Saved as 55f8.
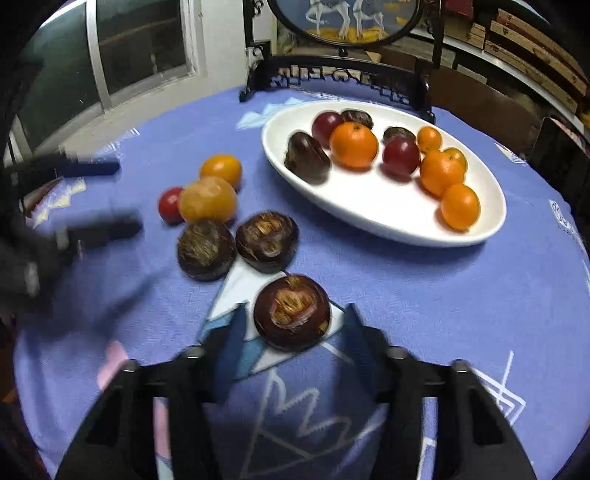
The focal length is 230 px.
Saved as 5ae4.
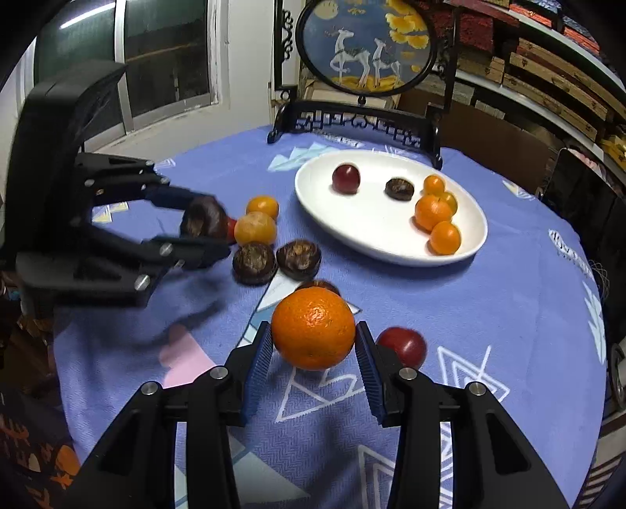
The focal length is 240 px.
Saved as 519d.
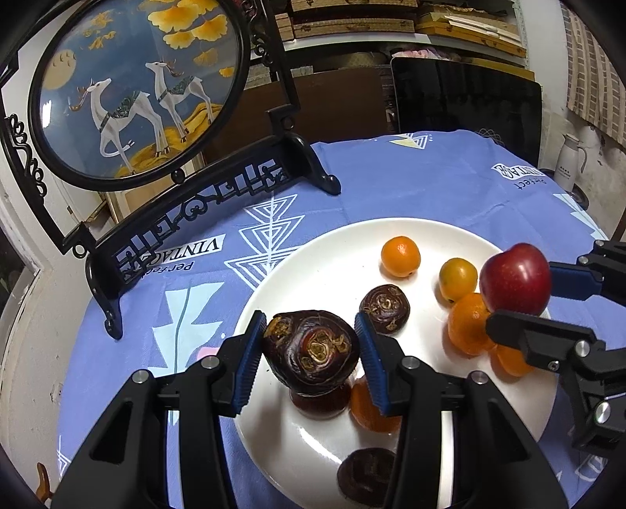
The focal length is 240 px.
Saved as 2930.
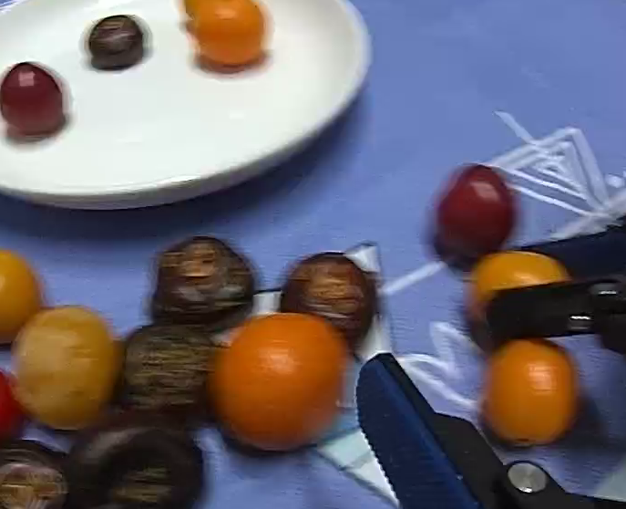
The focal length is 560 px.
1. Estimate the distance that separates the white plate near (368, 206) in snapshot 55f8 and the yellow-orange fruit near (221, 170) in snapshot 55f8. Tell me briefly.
Roughly 12.1 centimeters in a straight line.
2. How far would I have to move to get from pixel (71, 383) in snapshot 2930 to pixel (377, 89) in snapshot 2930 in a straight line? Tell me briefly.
23.7 centimeters or so.
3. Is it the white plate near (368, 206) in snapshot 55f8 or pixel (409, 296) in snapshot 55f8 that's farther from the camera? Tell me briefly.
The white plate near (368, 206) in snapshot 55f8 is deeper.
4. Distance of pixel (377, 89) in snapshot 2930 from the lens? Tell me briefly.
Estimated at 31.7 centimeters.
